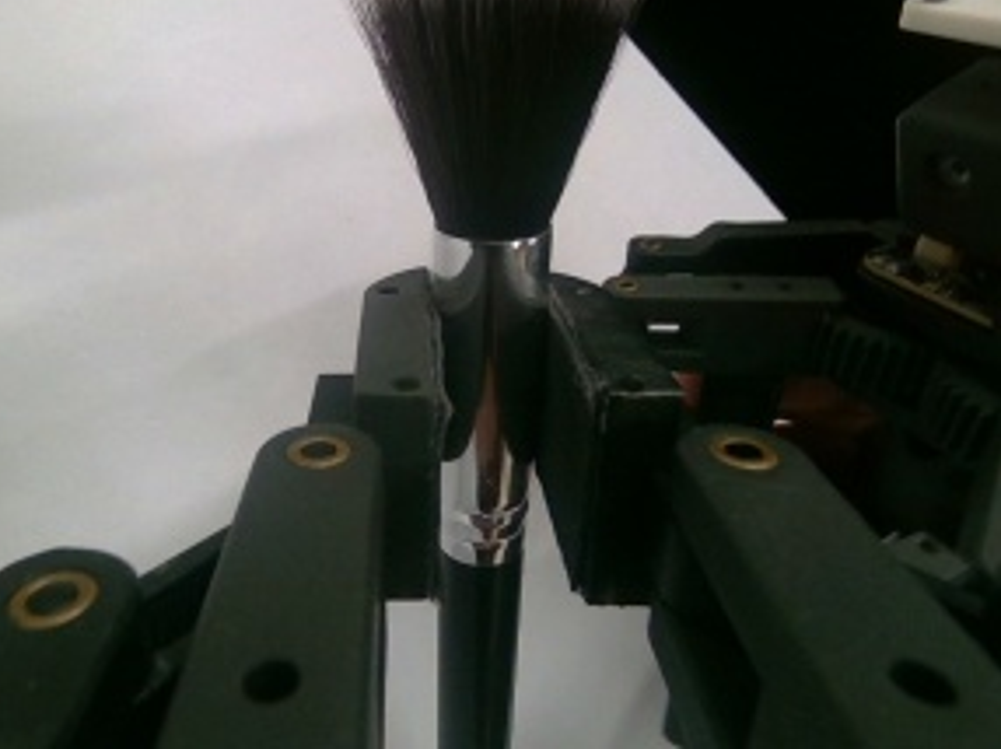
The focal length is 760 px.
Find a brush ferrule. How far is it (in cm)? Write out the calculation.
Location: (491, 274)
Edges: (490, 243), (490, 565)
Apparent size = 565 − 243 = 322 px
Real size ≈ 4.0 cm
Depth = focal length × real size / apparent size = 760 × 4.0 / 322 = 9.4 cm
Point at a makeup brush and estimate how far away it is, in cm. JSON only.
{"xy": [495, 1], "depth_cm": 7.6}
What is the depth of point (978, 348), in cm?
14.0
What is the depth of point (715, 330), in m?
0.167
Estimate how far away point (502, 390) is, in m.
0.093
